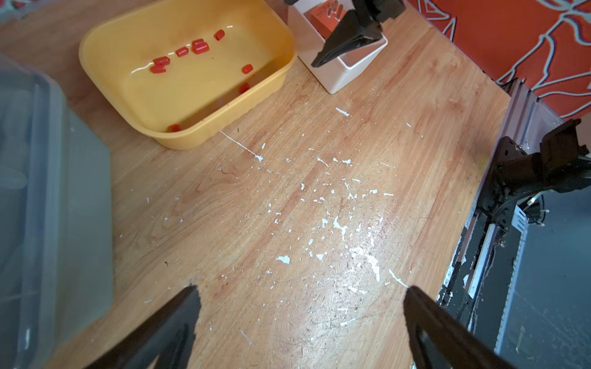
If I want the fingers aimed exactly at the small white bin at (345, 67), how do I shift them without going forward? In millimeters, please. 75 mm to the right / 89 mm up
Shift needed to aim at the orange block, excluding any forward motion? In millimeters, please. 52 mm to the right / 166 mm up
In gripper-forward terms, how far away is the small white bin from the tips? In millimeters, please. 300 mm
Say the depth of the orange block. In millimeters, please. 362 mm
